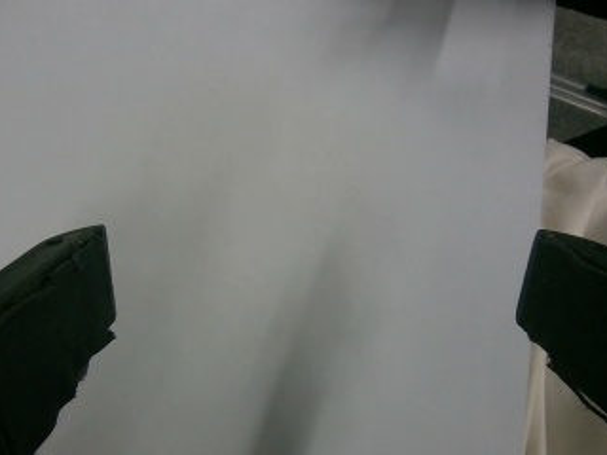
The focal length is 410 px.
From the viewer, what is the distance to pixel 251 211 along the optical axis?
204 mm

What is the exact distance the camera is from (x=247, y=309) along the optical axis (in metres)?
0.18

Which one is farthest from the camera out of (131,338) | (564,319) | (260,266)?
(260,266)

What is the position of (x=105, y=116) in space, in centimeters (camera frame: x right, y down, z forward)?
(-10.6, -5.9, 21.3)

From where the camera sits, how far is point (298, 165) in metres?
0.22

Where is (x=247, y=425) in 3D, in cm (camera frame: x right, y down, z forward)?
(-2.2, 7.9, 16.2)

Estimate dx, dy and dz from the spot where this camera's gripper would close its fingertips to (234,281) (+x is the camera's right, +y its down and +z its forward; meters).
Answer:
(-0.034, 0.017, 0.073)

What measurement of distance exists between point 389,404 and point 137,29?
0.813 feet

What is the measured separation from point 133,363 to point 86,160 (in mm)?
104

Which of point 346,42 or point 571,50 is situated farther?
point 571,50

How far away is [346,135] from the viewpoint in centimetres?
23.4

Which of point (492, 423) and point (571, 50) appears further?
point (571, 50)

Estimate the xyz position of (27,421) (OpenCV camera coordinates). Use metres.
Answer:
(-0.042, 0.030, 0.060)

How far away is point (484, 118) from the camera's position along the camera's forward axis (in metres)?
0.26

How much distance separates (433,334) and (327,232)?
0.224ft

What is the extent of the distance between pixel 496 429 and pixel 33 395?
0.590ft

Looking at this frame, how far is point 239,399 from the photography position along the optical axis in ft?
0.54

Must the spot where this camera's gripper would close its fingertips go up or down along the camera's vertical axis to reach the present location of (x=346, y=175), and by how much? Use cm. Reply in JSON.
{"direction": "up", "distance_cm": 3.5}

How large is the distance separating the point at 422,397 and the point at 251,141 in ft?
0.49

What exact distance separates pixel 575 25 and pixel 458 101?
1.51 m

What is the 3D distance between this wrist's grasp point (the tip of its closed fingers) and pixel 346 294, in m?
0.09

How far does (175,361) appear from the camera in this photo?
0.17 m

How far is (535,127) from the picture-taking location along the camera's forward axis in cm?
26.0

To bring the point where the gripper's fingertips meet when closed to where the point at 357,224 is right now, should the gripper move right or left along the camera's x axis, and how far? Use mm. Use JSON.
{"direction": "right", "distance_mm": 25}

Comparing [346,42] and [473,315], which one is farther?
[346,42]

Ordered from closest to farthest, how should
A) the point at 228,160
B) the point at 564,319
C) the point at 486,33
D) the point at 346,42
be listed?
the point at 564,319
the point at 228,160
the point at 346,42
the point at 486,33

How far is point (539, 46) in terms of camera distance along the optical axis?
0.29m
